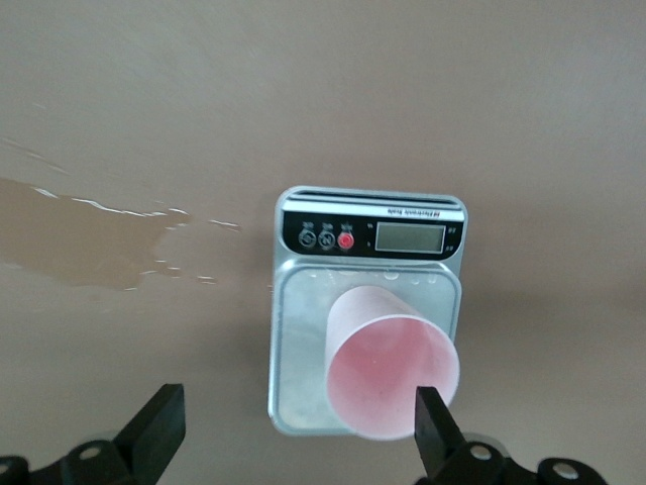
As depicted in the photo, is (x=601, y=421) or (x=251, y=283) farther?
(x=601, y=421)

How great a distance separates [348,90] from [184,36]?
121 mm

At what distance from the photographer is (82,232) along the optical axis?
29.6 cm

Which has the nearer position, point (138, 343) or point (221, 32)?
point (221, 32)

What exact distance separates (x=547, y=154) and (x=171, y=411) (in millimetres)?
328

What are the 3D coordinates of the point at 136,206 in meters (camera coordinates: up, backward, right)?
(0.031, -0.296, -0.144)

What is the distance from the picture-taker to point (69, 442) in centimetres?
33.9

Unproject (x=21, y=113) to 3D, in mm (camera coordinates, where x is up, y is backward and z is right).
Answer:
(93, -272, -213)

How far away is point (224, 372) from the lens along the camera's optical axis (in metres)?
0.34

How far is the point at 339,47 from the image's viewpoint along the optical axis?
0.929 feet

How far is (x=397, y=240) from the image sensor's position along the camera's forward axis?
0.30 metres

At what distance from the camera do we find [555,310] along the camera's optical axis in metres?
0.36

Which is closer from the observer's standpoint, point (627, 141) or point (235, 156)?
point (235, 156)

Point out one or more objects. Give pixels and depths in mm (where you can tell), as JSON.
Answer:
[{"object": "small silver scale", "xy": [302, 349], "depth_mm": 304}, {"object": "pink cup", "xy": [389, 369]}, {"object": "brownish spilled puddle", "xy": [87, 241], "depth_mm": 298}]

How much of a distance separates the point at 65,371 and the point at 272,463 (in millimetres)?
199

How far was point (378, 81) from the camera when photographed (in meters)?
0.29

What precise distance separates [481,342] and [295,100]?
0.870ft

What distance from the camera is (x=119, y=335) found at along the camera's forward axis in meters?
0.32
